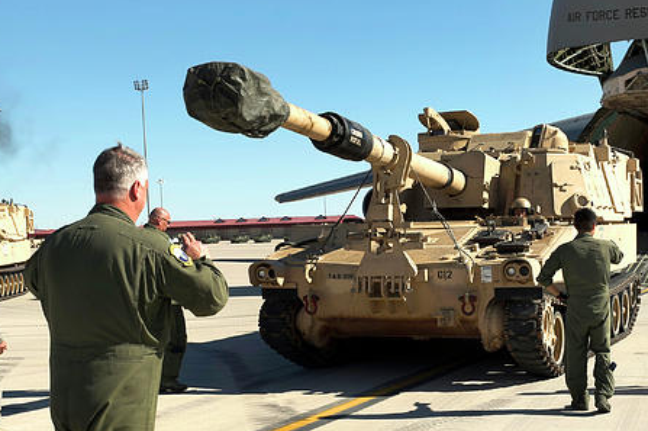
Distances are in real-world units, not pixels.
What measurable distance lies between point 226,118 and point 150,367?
2.88 metres

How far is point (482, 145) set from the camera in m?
12.1

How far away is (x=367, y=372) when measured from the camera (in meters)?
10.0

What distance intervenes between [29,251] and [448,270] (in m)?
18.1

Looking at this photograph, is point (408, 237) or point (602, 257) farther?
point (408, 237)

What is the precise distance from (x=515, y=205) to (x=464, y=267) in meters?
2.28

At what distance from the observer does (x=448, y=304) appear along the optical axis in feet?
29.6

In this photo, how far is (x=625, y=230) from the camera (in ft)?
43.4

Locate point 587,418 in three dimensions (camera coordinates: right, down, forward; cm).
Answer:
(209, 161, 710)

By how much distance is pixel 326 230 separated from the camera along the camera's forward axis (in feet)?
37.4

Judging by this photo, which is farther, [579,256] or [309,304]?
[309,304]

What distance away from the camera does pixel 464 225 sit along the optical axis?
10.6m

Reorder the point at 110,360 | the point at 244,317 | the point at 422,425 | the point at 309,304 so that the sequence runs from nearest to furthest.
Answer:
the point at 110,360, the point at 422,425, the point at 309,304, the point at 244,317

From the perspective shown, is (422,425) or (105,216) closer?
(105,216)

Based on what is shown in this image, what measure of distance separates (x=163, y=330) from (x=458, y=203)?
8093mm

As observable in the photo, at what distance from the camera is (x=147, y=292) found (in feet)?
11.2

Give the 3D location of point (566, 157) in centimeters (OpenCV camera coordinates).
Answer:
(306, -74, 1153)

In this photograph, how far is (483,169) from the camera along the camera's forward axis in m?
11.2

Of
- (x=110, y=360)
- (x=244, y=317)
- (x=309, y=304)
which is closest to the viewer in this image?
(x=110, y=360)

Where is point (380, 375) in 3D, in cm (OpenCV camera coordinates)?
(60, 170, 979)

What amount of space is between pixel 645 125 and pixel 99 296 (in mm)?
21589

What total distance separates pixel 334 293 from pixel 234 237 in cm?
6035

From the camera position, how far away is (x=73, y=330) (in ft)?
11.1
